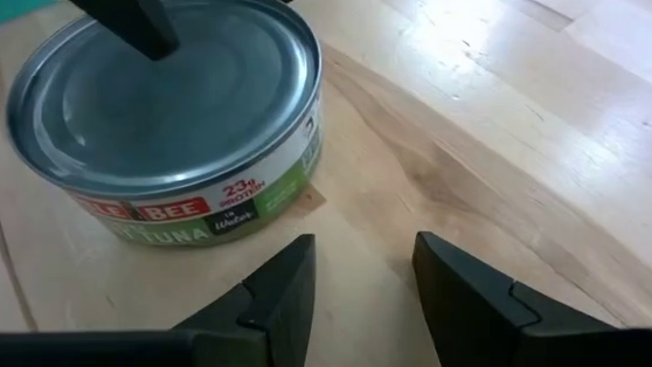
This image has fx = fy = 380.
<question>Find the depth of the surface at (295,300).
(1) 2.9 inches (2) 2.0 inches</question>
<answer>(1)</answer>
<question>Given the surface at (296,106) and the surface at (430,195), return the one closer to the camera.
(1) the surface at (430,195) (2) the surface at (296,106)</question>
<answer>(2)</answer>
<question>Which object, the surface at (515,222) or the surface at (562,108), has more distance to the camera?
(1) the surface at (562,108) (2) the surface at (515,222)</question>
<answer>(1)</answer>
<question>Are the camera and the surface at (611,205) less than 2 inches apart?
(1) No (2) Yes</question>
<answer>(1)</answer>
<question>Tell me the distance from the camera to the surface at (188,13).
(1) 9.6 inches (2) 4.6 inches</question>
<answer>(2)</answer>
